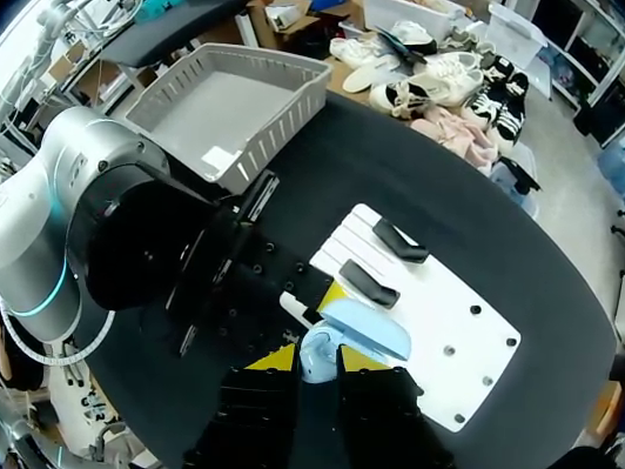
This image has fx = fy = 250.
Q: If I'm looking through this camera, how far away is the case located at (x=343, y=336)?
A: 10.3 cm.
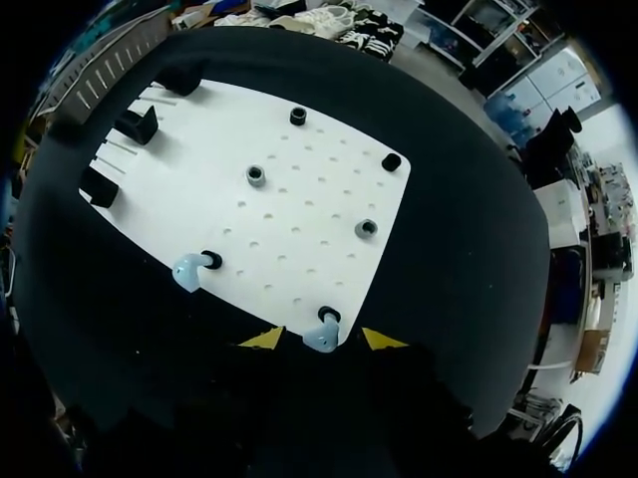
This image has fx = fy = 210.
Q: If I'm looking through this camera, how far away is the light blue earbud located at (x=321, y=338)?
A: 9.7 cm.
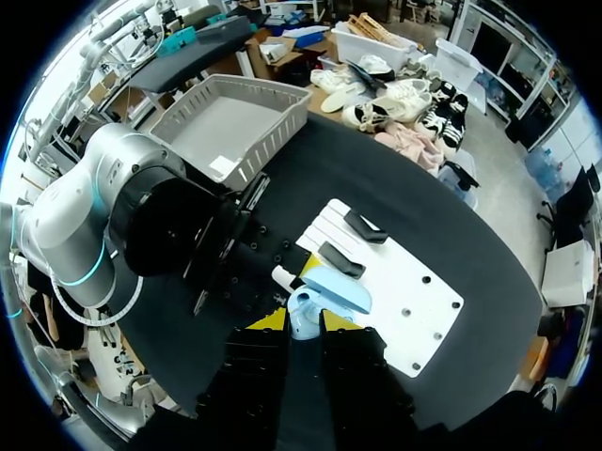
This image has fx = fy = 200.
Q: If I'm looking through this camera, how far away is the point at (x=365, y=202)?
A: 31.7 cm.
